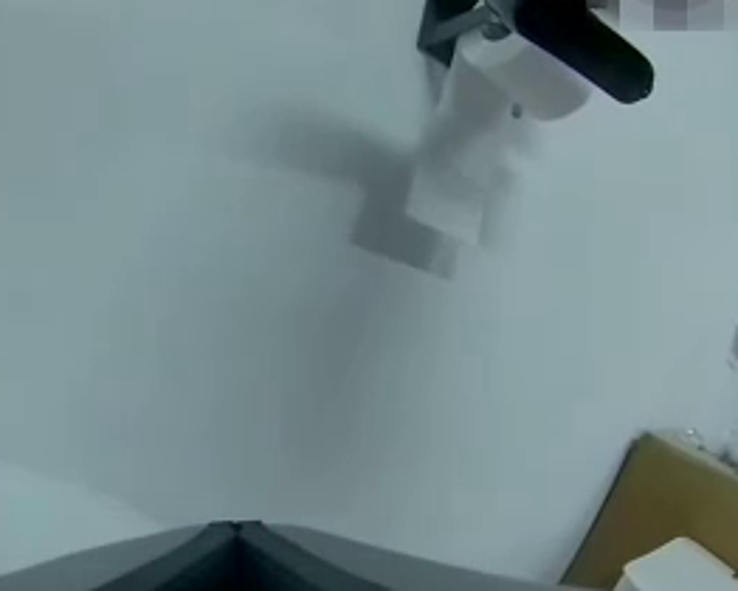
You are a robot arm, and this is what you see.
### distance from camera to the spot at 209,285?
Options: 25.8 inches | 12.9 inches
12.9 inches

### distance from camera to the spot at 192,66?
Options: 11.4 inches | 5.5 inches
11.4 inches

### distance from camera to the spot at 260,125?
Options: 13.0 inches | 24.4 inches
13.0 inches

### distance from camera to the spot at 539,243?
Options: 11.1 inches | 5.5 inches | 22.4 inches | 45.1 inches
22.4 inches

### distance from camera to the spot at 167,26?
Options: 6.2 inches | 10.7 inches | 3.6 inches
10.7 inches

### distance from camera to the spot at 243,479?
Options: 15.0 inches | 29.6 inches | 58.4 inches | 7.6 inches
15.0 inches

### how far away is the spot at 133,285 from the camera in this shot
Options: 5.6 inches | 11.5 inches
11.5 inches

